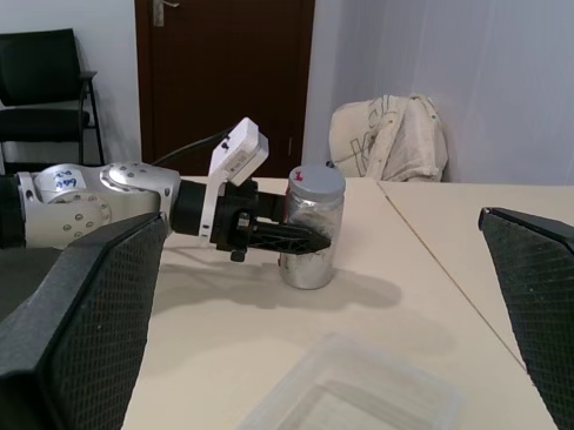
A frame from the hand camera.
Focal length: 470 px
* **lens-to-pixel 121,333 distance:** 8 centimeters.
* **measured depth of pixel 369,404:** 32 centimeters.
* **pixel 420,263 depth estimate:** 51 centimeters.
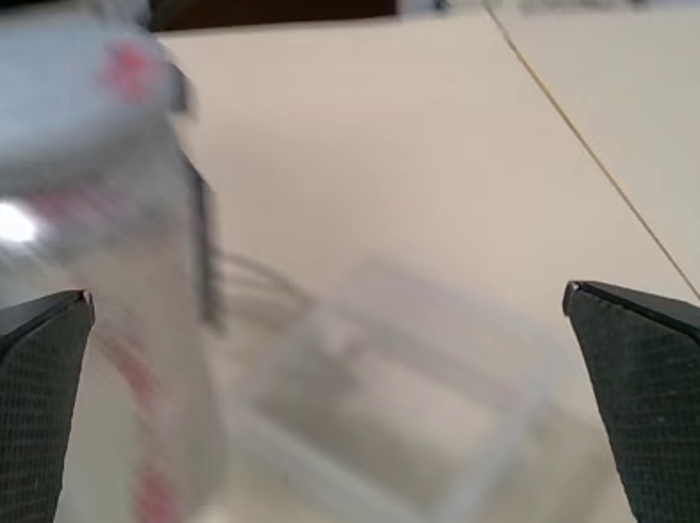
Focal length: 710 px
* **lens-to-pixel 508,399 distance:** 31 centimeters.
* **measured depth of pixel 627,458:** 9 centimeters.
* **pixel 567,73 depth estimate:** 58 centimeters.
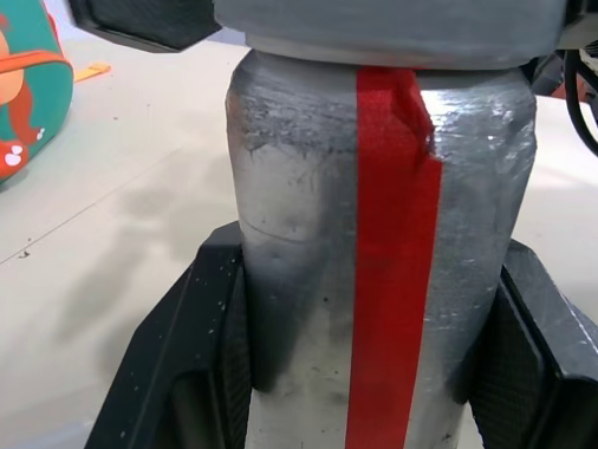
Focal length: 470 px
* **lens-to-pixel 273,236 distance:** 7 centimeters.
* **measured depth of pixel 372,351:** 7 centimeters.
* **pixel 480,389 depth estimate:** 7 centimeters.
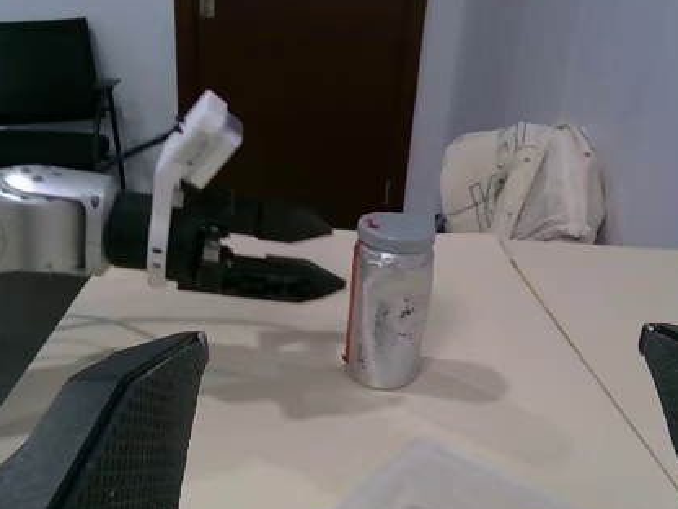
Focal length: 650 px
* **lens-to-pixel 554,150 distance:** 123 centimeters.
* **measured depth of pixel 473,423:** 40 centimeters.
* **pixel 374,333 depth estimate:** 41 centimeters.
